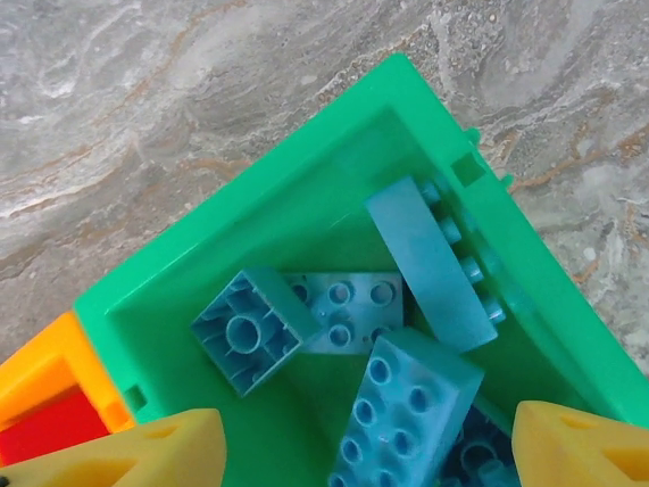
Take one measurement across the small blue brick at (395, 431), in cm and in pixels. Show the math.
Actual size ≈ 3.1 cm
Opposite edges: (352, 413), (446, 454)
Apparent size = √((446 - 352)² + (454 - 413)²) = 103 px
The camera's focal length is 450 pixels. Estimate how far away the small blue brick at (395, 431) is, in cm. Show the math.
Depth = focal length · actual size / apparent size = 450 · 3.1 / 103 = 13.5 cm
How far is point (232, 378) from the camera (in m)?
0.149
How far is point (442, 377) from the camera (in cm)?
13.1
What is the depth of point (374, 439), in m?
0.140
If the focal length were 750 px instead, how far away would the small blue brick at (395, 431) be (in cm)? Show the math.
Depth = focal length · actual size / apparent size = 750 · 3.1 / 103 = 22.6 cm
